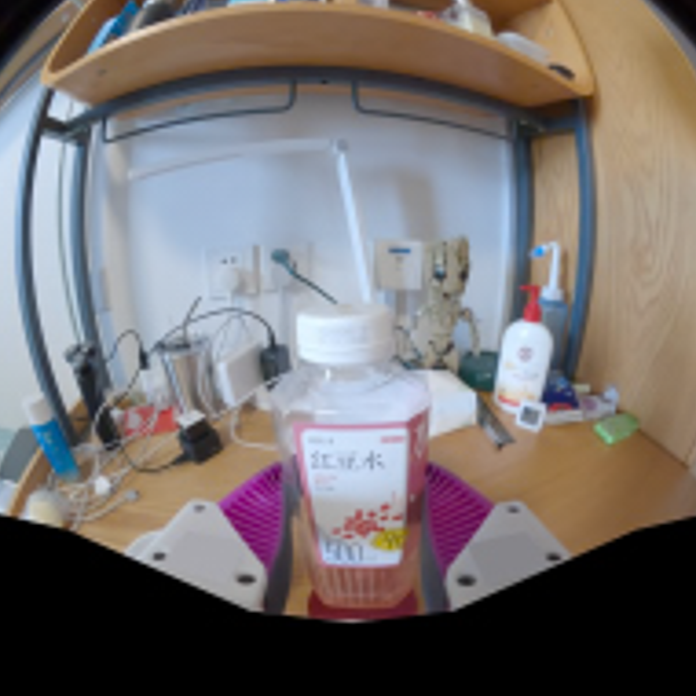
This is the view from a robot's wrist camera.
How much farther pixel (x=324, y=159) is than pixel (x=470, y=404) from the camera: 6.5 cm.
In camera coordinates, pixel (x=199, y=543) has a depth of 7.5 cm.
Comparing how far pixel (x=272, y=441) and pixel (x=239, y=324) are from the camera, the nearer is pixel (x=272, y=441).
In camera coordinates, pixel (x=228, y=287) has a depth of 48.6 cm.
